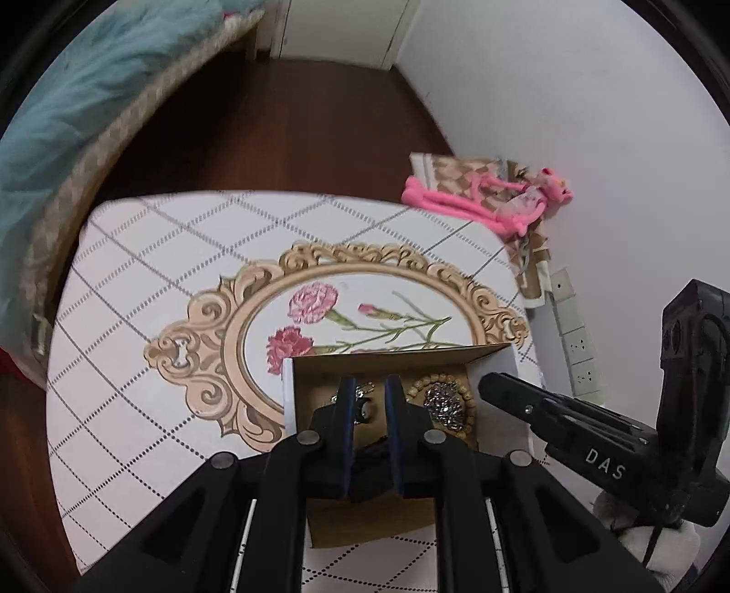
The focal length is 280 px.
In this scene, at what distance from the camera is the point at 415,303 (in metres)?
0.283

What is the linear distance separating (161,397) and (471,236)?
1.296ft

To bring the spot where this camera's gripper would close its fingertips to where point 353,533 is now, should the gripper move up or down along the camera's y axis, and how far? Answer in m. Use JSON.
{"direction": "down", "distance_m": 0.104}

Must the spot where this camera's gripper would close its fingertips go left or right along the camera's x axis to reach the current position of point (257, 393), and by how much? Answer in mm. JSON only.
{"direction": "left", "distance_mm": 89}

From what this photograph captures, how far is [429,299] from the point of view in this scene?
28.9 centimetres

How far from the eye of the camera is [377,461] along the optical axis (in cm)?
17.0

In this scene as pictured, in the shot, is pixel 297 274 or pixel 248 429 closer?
pixel 248 429

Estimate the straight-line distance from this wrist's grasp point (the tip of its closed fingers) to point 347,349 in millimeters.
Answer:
116

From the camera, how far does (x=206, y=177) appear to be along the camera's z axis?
80.3cm

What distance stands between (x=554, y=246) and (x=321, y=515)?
32.81 inches

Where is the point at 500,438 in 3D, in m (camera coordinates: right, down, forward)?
(0.119, 0.115, 0.211)

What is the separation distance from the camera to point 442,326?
0.923 ft

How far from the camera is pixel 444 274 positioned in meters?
0.308

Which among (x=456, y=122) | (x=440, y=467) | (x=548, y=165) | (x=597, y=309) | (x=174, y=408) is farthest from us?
(x=456, y=122)

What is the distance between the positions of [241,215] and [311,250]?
0.291 feet

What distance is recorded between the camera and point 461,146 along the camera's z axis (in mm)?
1037

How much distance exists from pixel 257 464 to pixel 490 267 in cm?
34.5

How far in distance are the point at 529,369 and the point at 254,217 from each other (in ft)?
1.180

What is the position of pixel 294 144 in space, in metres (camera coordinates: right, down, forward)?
(-0.297, -0.678, 0.972)

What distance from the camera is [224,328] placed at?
8.66 inches

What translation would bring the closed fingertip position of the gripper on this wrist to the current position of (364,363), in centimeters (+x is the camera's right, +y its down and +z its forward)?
(-0.2, 0.3, 6.6)

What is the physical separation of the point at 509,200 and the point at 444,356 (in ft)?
2.211

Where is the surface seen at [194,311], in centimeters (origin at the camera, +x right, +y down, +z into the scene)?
(-15.5, 0.1, 21.6)

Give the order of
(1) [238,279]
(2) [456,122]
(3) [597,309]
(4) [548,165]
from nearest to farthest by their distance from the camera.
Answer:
(1) [238,279], (3) [597,309], (4) [548,165], (2) [456,122]

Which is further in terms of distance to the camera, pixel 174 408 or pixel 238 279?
pixel 238 279

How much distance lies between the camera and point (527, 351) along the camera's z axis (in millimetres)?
302

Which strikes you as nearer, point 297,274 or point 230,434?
point 230,434
